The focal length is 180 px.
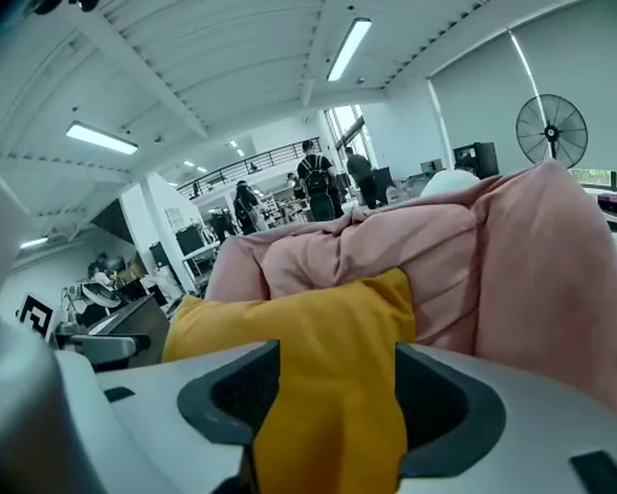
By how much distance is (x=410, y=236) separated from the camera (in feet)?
0.654

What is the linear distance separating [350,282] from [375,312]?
2.57 inches

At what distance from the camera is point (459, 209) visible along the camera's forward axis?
0.570ft

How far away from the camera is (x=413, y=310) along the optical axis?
7.61 inches

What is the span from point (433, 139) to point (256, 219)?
354.3 cm

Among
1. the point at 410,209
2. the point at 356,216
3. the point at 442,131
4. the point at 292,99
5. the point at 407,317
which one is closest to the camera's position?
the point at 407,317

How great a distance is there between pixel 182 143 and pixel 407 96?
14.697 ft

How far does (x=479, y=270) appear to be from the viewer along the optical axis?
0.519 ft

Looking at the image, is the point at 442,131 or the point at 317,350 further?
the point at 442,131

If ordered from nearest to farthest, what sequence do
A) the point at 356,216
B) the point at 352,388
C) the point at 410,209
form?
1. the point at 352,388
2. the point at 410,209
3. the point at 356,216

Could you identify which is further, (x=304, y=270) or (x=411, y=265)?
(x=304, y=270)

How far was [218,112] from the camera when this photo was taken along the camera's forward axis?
104.75 inches

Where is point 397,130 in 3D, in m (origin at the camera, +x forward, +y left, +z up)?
(3.473, -1.966, 2.724)

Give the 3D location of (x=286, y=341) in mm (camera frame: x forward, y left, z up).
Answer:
(172, 24, -96)

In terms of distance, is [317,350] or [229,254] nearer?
[317,350]

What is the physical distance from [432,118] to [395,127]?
3.434 ft

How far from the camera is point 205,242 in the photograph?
3635 mm

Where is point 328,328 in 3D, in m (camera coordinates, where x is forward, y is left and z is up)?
(0.174, -0.019, -0.083)

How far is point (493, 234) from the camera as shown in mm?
141

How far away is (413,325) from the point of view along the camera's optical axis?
0.572 ft

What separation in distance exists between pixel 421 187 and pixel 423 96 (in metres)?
1.815

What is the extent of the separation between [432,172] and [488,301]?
140.16 inches

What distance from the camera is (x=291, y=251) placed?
31.6 centimetres
